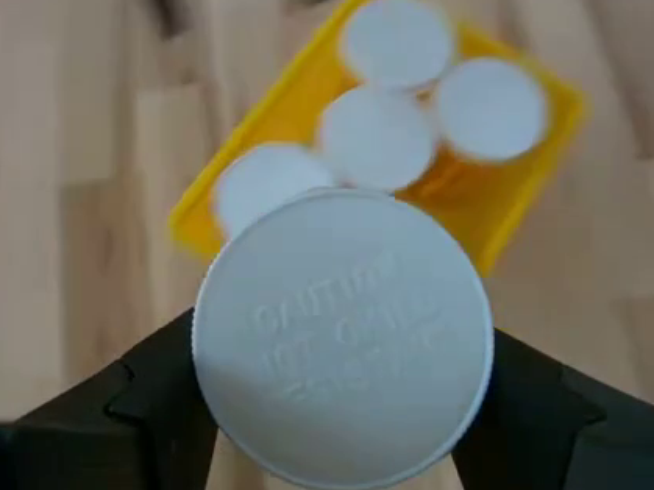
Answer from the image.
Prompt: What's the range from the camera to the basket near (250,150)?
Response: approximately 19.1 centimetres

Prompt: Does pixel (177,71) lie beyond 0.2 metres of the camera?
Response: yes

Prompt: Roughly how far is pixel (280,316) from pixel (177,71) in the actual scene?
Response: approximately 23.4 centimetres

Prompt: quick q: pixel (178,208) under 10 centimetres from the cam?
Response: no

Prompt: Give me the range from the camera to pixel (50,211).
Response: approximately 24.5 centimetres

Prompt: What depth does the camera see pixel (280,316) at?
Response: approximately 7.8 centimetres

